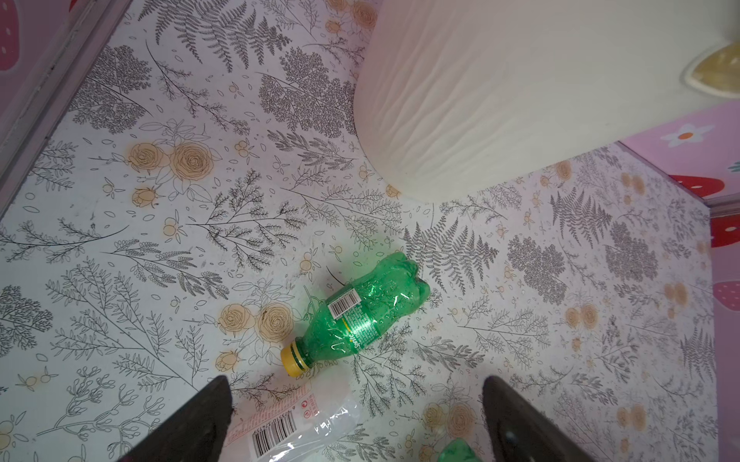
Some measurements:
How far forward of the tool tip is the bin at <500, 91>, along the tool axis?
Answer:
Around 0.125 metres forward.
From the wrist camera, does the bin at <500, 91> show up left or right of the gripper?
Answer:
Right, that's it.
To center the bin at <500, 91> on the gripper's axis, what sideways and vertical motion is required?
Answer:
Move 0.092 metres right and 0.094 metres up.
